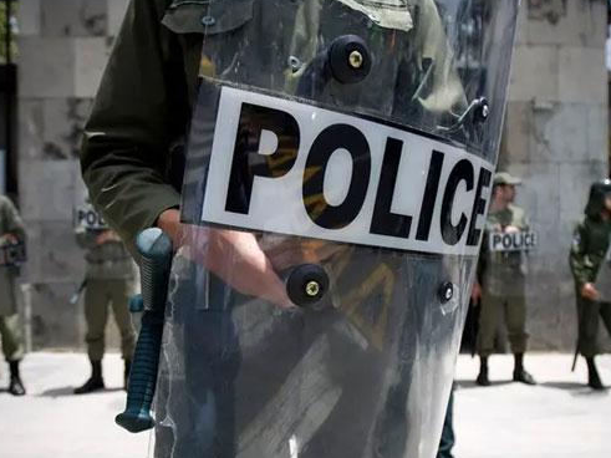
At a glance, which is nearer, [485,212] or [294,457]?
[294,457]

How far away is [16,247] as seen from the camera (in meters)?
6.57

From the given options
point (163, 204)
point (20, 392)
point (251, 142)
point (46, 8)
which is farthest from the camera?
point (46, 8)

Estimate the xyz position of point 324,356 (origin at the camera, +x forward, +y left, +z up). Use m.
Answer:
(1.20, -0.03, -0.20)

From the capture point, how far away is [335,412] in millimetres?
1216

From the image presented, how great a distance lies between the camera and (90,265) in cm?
676

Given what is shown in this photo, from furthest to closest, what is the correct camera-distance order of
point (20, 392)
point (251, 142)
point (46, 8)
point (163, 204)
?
point (46, 8) > point (20, 392) > point (163, 204) > point (251, 142)

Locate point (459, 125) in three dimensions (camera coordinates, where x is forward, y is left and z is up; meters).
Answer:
(1.32, -0.27, 0.18)

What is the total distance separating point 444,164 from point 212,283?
450mm

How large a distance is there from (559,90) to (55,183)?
5.77 m

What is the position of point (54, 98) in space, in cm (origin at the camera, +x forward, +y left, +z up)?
(824, 276, 143)

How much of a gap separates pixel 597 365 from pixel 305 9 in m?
7.75

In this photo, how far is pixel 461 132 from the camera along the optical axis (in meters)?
1.32

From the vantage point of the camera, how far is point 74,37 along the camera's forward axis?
27.0 feet

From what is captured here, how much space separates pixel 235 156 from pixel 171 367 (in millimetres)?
345

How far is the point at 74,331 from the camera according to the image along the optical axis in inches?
325

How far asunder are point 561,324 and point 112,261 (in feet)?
16.4

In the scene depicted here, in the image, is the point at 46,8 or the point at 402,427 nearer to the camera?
the point at 402,427

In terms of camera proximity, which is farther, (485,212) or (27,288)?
(27,288)

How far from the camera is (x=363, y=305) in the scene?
1.22m

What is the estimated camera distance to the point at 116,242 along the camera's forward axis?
6756 mm

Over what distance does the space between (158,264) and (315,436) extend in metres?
0.37

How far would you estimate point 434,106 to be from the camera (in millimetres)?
1274
